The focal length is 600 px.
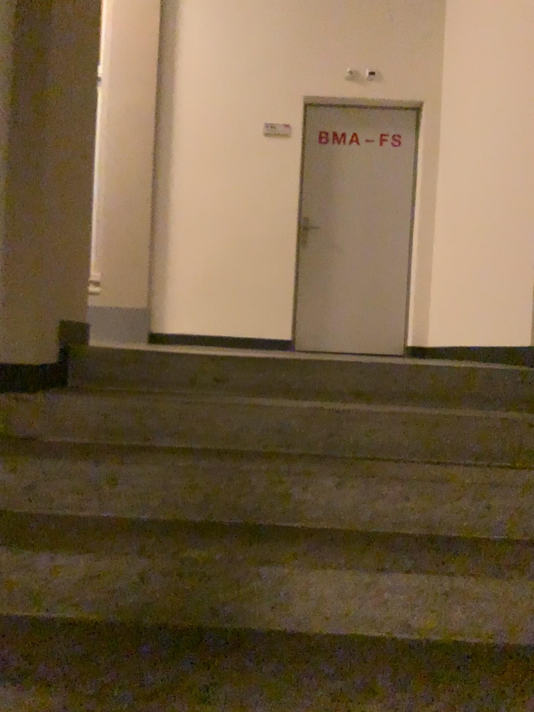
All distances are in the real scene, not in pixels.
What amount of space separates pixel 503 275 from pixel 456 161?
1244 mm

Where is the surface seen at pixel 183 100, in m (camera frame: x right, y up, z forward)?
(-0.65, 1.96, 4.73)

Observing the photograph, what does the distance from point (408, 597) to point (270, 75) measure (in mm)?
4328

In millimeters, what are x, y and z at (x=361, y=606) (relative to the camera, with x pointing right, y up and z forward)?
(229, -618, 1433)

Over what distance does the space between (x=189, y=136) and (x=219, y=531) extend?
384 centimetres

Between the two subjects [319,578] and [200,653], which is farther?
[319,578]

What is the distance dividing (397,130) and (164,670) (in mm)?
4571

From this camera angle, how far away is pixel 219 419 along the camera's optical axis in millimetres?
2096

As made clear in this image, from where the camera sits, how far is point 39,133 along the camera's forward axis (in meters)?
2.05

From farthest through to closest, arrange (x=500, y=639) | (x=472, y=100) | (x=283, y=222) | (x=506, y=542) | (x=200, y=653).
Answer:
(x=283, y=222) > (x=472, y=100) > (x=506, y=542) > (x=500, y=639) > (x=200, y=653)

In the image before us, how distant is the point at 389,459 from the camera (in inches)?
75.3

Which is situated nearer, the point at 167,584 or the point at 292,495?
the point at 167,584

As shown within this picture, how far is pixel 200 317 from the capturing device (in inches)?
188

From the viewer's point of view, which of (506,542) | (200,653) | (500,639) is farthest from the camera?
(506,542)

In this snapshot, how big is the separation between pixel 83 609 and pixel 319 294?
3.70 metres

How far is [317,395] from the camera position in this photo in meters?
2.26

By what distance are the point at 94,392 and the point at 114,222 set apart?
2860mm

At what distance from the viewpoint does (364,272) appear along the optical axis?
486 cm

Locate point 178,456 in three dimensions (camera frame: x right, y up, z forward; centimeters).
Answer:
(-28, -34, 190)

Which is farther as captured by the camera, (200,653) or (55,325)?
(55,325)

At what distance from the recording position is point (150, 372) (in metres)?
2.35

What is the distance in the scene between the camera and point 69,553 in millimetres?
1457

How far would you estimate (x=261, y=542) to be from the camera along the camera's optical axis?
154 cm
